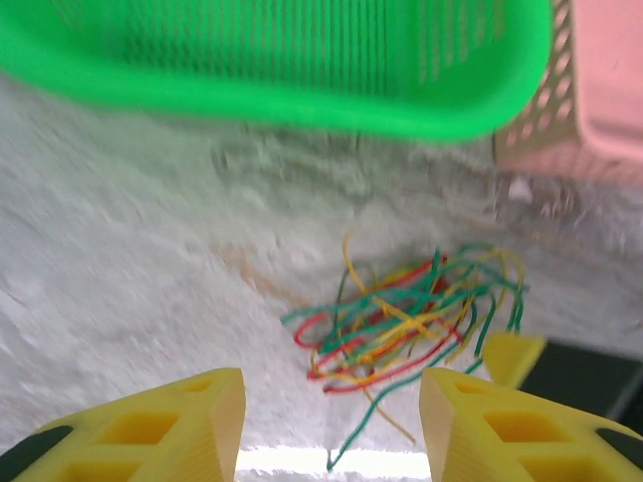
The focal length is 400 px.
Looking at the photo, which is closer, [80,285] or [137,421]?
[137,421]

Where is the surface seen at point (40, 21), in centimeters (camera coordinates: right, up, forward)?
(-12.5, 9.7, 17.1)

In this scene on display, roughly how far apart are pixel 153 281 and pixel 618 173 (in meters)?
0.321

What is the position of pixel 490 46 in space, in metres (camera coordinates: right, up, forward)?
(0.089, 0.105, 0.211)

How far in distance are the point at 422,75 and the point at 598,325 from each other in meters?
0.235

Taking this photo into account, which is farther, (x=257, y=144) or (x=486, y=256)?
(x=486, y=256)

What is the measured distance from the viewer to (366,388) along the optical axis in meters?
0.252

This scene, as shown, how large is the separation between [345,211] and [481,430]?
0.205 meters

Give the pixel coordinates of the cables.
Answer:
[407,316]

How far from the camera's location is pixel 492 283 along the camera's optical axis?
0.932 ft

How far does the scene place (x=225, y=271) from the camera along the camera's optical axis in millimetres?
238

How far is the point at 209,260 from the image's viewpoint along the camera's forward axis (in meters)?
0.236

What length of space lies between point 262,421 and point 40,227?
167 mm

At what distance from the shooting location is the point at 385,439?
9.94 inches

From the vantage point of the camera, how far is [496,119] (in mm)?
184

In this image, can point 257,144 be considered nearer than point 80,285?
No

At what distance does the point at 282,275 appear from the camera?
247mm

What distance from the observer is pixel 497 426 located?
71 millimetres
